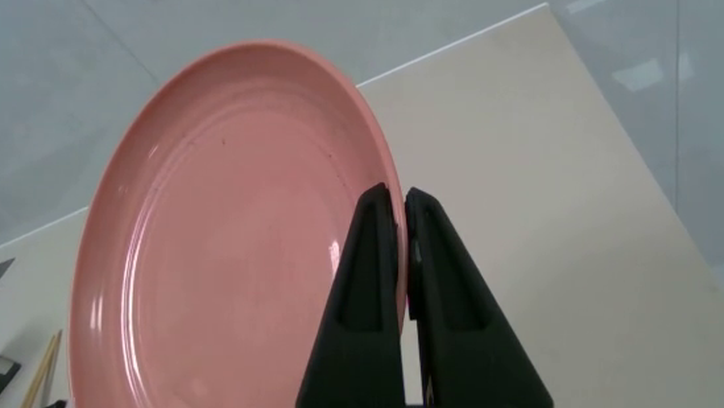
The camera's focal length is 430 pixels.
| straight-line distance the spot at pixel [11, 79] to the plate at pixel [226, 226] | 34.6 inches |
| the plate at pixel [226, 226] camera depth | 7.0 inches |
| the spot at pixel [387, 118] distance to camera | 23.8 inches |
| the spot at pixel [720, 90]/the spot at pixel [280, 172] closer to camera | the spot at pixel [280, 172] |
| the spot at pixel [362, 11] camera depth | 25.7 inches |
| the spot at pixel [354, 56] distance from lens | 27.8 inches |
